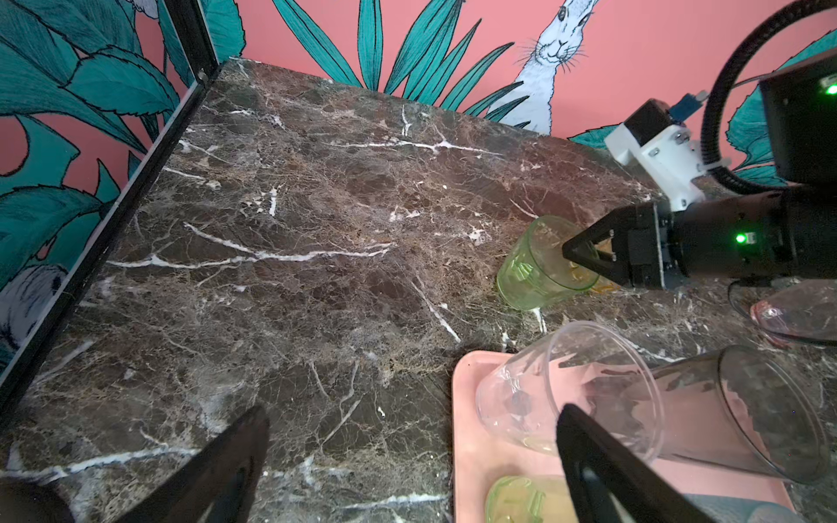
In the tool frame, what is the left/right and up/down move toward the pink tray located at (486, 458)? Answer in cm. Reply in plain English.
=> It's 7.6 cm to the right and 20.4 cm down in the gripper's frame.
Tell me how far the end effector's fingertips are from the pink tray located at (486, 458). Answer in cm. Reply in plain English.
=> The fingertips are 24.2 cm from the pink tray.
